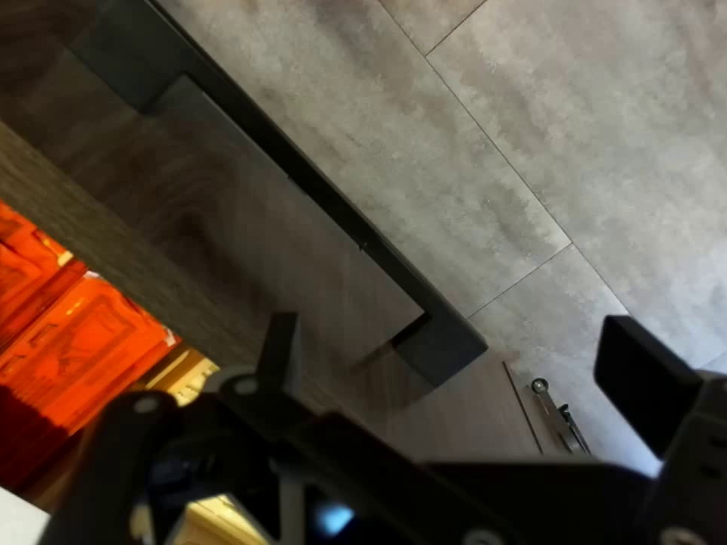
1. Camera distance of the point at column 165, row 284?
16.7cm
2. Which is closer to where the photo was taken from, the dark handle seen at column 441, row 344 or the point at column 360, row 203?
the dark handle seen at column 441, row 344
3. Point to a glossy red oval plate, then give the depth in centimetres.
not in view
